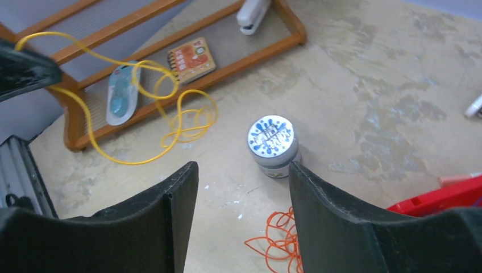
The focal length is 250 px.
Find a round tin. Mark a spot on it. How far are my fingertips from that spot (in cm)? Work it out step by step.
Where the fingertips would meet: pixel (242, 165), depth ~ 15.0 cm
Round tin: pixel (271, 135), depth ~ 31.1 cm
Ahead = object depth - fingertip depth = 31.1 - 15.0 = 16.1 cm
Right of the fingertips ~ 3.5 cm
Down from the fingertips ~ -2.2 cm
Straight-line distance = sqrt(ahead**2 + right**2 + down**2) = sqrt(16.1**2 + 3.5**2 + (-2.2)**2) = 16.6 cm
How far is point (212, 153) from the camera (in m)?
0.41
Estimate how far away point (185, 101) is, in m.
0.47
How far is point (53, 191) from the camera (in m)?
0.47
